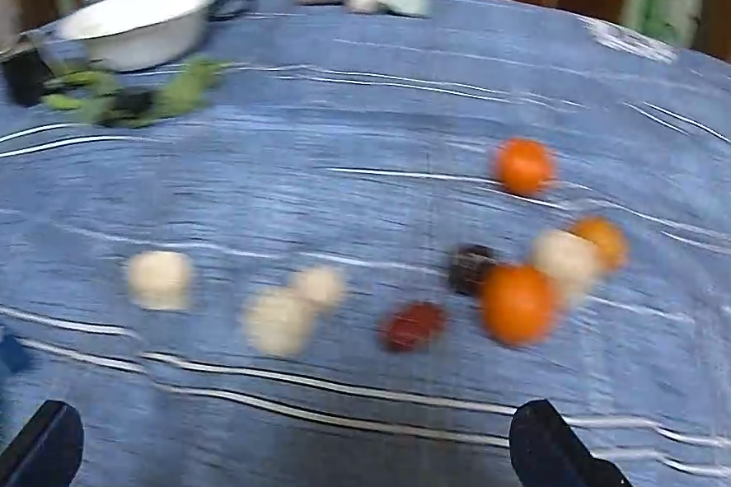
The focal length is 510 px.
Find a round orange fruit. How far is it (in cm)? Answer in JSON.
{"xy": [517, 300], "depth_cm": 19.0}
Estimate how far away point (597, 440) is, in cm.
16.7
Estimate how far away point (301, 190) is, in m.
0.28
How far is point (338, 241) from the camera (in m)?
0.25
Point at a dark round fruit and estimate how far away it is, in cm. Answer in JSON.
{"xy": [471, 263], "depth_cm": 21.6}
